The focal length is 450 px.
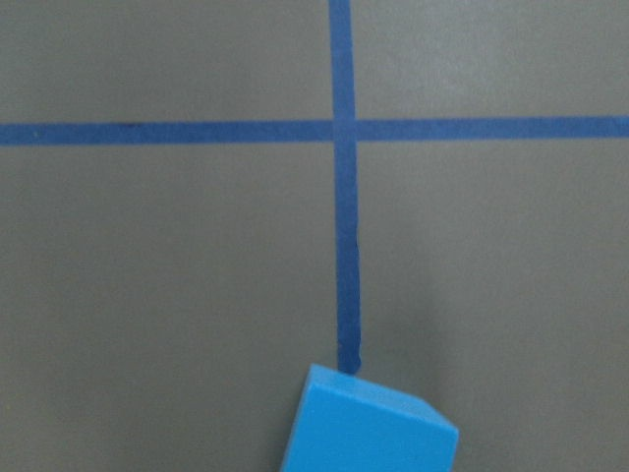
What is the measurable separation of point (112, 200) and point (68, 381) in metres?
0.077

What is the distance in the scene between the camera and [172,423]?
183mm

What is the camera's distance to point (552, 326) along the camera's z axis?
189 mm

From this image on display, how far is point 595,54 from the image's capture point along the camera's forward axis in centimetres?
20.7

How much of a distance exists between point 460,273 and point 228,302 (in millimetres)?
99

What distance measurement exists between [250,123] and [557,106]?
138 mm

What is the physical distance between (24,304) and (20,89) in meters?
0.096

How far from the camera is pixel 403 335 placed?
0.189 meters

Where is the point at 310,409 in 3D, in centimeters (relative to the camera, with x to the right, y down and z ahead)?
(-0.1, 5.3, 13.6)

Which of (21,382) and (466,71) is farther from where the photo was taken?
(466,71)

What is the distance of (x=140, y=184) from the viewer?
197 millimetres

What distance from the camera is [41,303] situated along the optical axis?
0.189m

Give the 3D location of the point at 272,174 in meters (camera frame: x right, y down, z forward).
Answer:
(-0.018, -0.026, 0.198)

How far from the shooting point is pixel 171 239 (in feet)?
0.636

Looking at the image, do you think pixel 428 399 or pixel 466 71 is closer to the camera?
pixel 428 399

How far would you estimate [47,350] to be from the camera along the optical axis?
187mm

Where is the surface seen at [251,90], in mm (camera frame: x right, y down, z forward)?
(-29, -64, 204)

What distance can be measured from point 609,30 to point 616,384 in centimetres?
15.9

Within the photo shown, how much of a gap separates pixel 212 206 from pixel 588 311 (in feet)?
0.542

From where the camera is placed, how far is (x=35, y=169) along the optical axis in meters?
0.198
